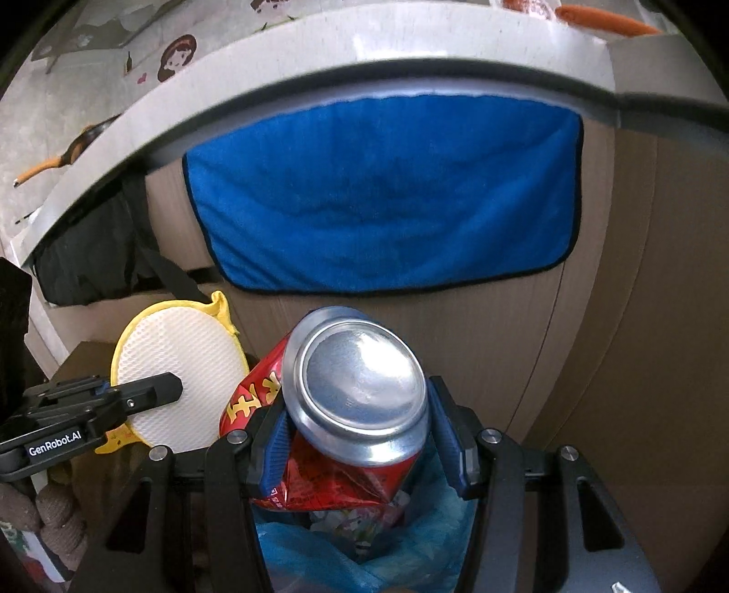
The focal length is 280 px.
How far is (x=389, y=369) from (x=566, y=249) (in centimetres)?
22.2

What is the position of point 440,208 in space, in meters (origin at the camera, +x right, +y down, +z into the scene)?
(0.061, -0.078, 0.204)

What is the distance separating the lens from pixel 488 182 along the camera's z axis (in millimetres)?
185

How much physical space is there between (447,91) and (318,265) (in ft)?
0.614

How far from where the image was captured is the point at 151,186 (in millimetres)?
225

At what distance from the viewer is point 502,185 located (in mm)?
184

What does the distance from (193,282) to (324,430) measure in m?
0.259

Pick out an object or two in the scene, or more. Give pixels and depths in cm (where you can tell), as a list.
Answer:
- crushed red drink can (350,411): 8.6 cm
- blue towel (382,195): 20.4 cm
- countertop (319,59)

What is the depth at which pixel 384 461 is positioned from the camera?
0.081 meters

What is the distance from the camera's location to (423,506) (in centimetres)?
17.3

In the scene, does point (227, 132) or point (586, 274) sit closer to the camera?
point (227, 132)

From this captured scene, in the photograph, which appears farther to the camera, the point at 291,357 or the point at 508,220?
the point at 508,220

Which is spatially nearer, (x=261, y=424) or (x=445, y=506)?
(x=261, y=424)

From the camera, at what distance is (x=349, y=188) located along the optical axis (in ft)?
0.668

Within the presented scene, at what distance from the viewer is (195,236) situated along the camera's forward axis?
25.9cm

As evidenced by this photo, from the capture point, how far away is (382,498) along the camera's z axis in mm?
99

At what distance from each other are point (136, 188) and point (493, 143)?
364 millimetres

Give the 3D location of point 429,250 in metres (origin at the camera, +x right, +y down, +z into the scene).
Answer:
(0.055, -0.049, 0.226)
